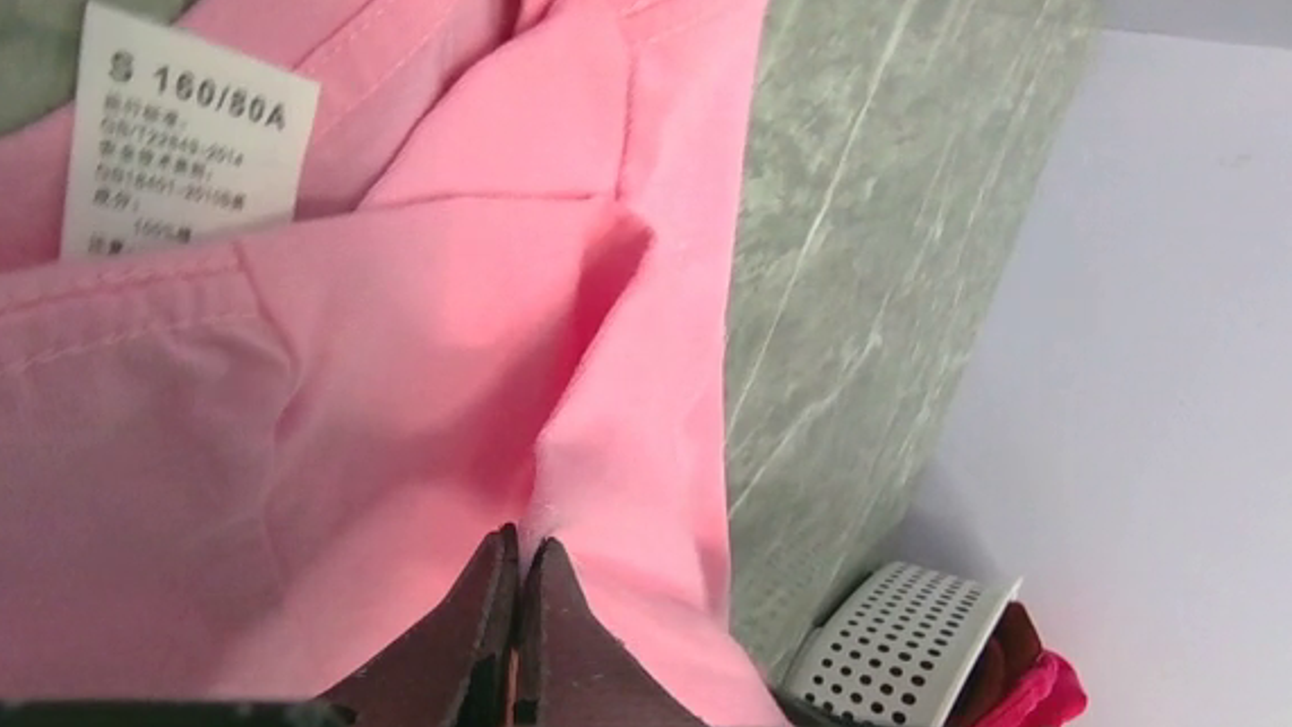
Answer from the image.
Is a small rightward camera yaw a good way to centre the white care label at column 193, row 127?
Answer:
no
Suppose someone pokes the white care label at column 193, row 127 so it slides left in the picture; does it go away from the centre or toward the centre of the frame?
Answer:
away from the centre
